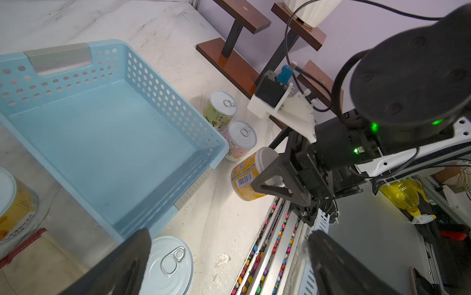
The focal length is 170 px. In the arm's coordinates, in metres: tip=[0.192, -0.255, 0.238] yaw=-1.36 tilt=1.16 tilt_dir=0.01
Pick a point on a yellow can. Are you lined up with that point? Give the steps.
Yellow can: pixel (168, 262)
Going straight down, the gripper lands at: (177, 261)
Gap right in the picture ≈ -0.011 m
Gap up in the picture ≈ -0.002 m
Picture right, in the arm's axes = (cos(yaw), sin(yaw)) = (cos(-1.36), sin(-1.36)) = (0.209, -0.978)
Picture up, in the arm's axes = (-sin(yaw), cos(yaw)) = (0.978, 0.209)
Move = gap right × picture right + gap up × picture up = -0.011 × (0.209, -0.978) + (-0.002) × (0.978, 0.209) = (-0.004, 0.010) m
Goal = tip + move = (0.192, -0.255) + (-0.004, 0.010) = (0.188, -0.245) m
Distance to move = √((-0.004)² + 0.010²) = 0.011 m
Lined up (within 0.02 m)? 0.011 < 0.02, so yes
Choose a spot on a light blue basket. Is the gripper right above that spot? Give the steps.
Light blue basket: pixel (165, 102)
Going straight down, the gripper lands at: (177, 261)
Gap right in the picture ≈ -0.075 m
Gap up in the picture ≈ 0.260 m
Picture right, in the arm's axes = (cos(yaw), sin(yaw)) = (cos(-1.36), sin(-1.36)) = (0.209, -0.978)
Picture up, in the arm's axes = (-sin(yaw), cos(yaw)) = (0.978, 0.209)
Move = gap right × picture right + gap up × picture up = -0.075 × (0.209, -0.978) + 0.260 × (0.978, 0.209) = (0.239, 0.128) m
Goal = tip + move = (0.192, -0.255) + (0.239, 0.128) = (0.431, -0.127) m
Distance to move = √(0.239² + 0.128²) = 0.271 m
Lined up (within 0.02 m)? 0.271 ≥ 0.02, so no
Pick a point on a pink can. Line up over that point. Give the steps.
Pink can: pixel (240, 140)
Going straight down, the gripper lands at: (177, 261)
Gap right in the picture ≈ 0.096 m
Gap up in the picture ≈ 0.215 m
Picture right, in the arm's axes = (cos(yaw), sin(yaw)) = (cos(-1.36), sin(-1.36)) = (0.209, -0.978)
Picture up, in the arm's axes = (-sin(yaw), cos(yaw)) = (0.978, 0.209)
Move = gap right × picture right + gap up × picture up = 0.096 × (0.209, -0.978) + 0.215 × (0.978, 0.209) = (0.230, -0.049) m
Goal = tip + move = (0.192, -0.255) + (0.230, -0.049) = (0.422, -0.304) m
Distance to move = √(0.230² + (-0.049)²) = 0.235 m
Lined up before the move (within 0.02 m)? 0.235 ≥ 0.02, so no
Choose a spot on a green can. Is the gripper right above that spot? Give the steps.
Green can: pixel (221, 107)
Going straight down, the gripper lands at: (177, 261)
Gap right in the picture ≈ 0.046 m
Gap up in the picture ≈ 0.291 m
Picture right, in the arm's axes = (cos(yaw), sin(yaw)) = (cos(-1.36), sin(-1.36)) = (0.209, -0.978)
Picture up, in the arm's axes = (-sin(yaw), cos(yaw)) = (0.978, 0.209)
Move = gap right × picture right + gap up × picture up = 0.046 × (0.209, -0.978) + 0.291 × (0.978, 0.209) = (0.294, 0.016) m
Goal = tip + move = (0.192, -0.255) + (0.294, 0.016) = (0.486, -0.239) m
Distance to move = √(0.294² + 0.016²) = 0.294 m
Lined up (within 0.02 m)? 0.294 ≥ 0.02, so no
